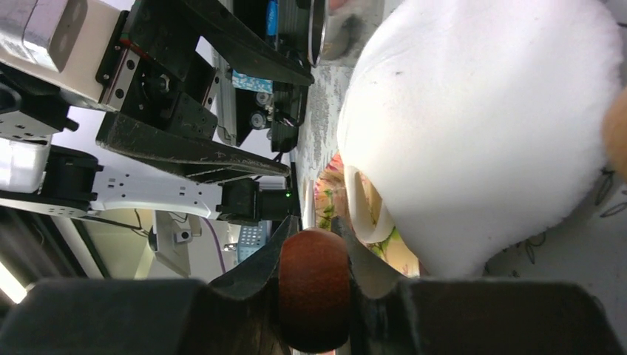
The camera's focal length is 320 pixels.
Seen from the camera, the spot at pixel [514, 107] lies at a depth of 0.068m.
The depth of the spot at pixel [81, 157] is 0.484m.
The spot at pixel [241, 253] lies at roughly 0.962m from the camera.
The spot at pixel [497, 67] and the spot at pixel [414, 132] sit about 0.030m from each other.
The camera sees the spot at pixel [528, 149] at a depth of 0.064m.
The range from the camera to the spot at pixel [259, 67] is 0.260m.
In this photo, of the spot at pixel [497, 67] and the spot at pixel [414, 132], the one closer to the camera is the spot at pixel [497, 67].
The distance from the spot at pixel [259, 67] to the spot at pixel [528, 149] is 0.232m.
